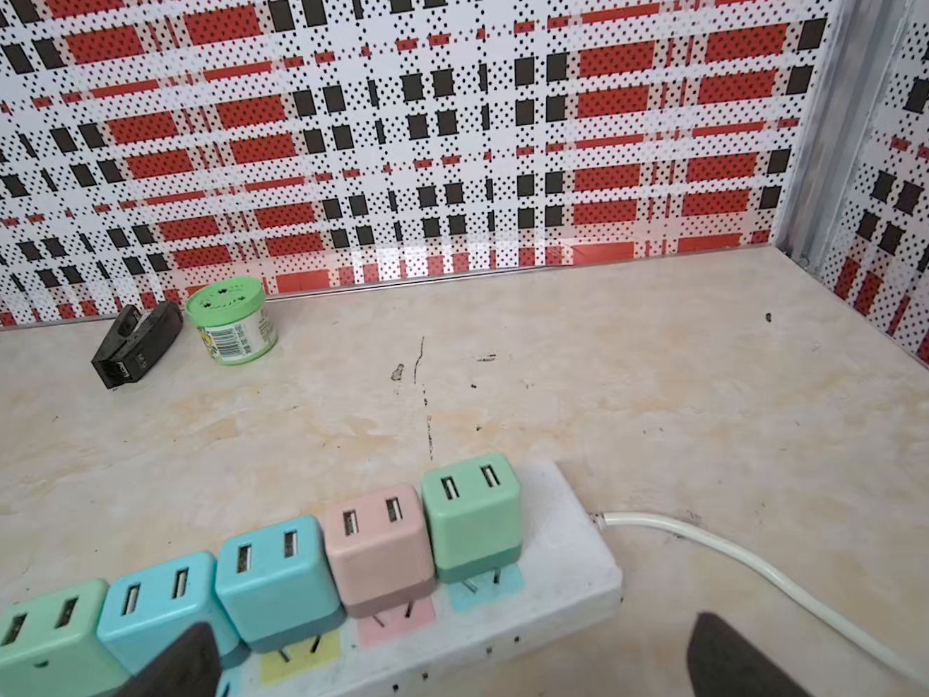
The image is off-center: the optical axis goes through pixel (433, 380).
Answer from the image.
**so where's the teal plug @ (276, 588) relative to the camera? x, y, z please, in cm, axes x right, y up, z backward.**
(-6.6, -7.5, -18.2)

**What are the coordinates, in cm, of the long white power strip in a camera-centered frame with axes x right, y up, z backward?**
(1.8, -9.6, -20.4)

